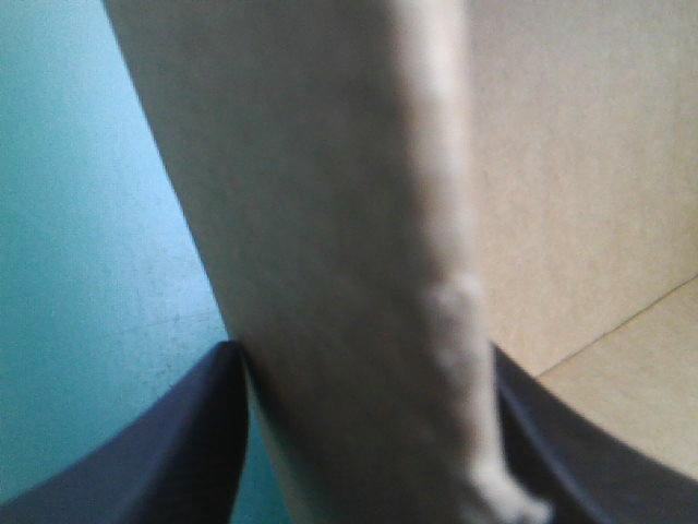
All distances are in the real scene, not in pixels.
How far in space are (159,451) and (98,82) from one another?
415 mm

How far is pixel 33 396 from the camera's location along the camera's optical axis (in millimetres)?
341

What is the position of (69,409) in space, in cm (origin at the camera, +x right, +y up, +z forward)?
(-17.3, -11.0, 34.3)

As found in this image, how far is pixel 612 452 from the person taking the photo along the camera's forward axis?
7.3 centimetres

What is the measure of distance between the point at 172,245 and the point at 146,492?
1.135 ft

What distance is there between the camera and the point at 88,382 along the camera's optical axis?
351 millimetres

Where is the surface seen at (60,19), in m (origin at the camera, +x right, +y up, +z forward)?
(-0.227, 0.173, 0.435)

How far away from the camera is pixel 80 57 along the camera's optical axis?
428mm

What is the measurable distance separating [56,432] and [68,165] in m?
0.18

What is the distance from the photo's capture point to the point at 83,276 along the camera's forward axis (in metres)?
0.37

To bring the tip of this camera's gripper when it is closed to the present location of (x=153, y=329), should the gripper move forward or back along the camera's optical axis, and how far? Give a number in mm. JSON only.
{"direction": "forward", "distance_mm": 252}

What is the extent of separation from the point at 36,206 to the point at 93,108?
0.09m

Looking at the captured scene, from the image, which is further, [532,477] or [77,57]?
[77,57]

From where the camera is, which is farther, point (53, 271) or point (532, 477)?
point (53, 271)

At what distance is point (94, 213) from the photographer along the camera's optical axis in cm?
39.0

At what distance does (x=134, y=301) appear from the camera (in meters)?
0.38

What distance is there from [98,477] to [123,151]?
380mm

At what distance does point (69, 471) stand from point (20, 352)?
1.081 ft

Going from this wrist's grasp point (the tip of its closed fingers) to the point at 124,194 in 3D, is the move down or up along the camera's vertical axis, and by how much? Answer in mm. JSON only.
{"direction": "up", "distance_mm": 61}

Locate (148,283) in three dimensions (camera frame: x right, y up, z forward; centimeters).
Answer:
(-13.8, -3.4, 38.2)

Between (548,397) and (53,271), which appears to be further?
(53,271)

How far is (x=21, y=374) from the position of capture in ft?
1.13

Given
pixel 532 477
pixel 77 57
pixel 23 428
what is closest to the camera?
pixel 532 477

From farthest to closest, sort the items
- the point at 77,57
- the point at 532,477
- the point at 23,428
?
1. the point at 77,57
2. the point at 23,428
3. the point at 532,477

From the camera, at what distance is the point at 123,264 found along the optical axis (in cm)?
38.2

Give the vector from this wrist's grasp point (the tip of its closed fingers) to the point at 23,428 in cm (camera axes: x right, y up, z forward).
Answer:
(-19.9, -8.7, 21.5)

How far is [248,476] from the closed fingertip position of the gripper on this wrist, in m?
0.27
